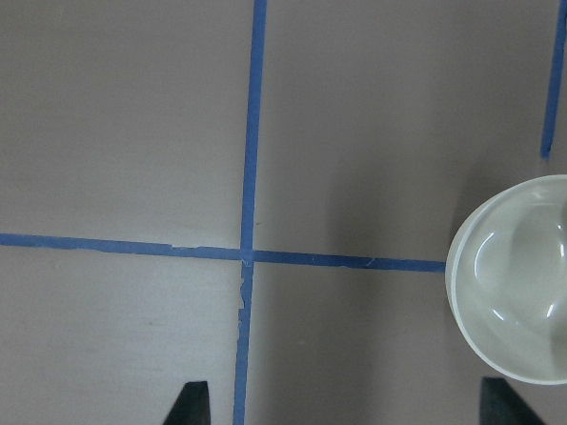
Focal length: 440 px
Question: With depth held fixed, what translation aligns the gripper with the bowl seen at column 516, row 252? Answer in inches. No need to be exact.
Answer: 6 inches right / 1 inch up

Question: If we only count the gripper's forward direction, how far is the bowl from the fingertips? Answer in inches. No need to be exact.
Answer: 9 inches

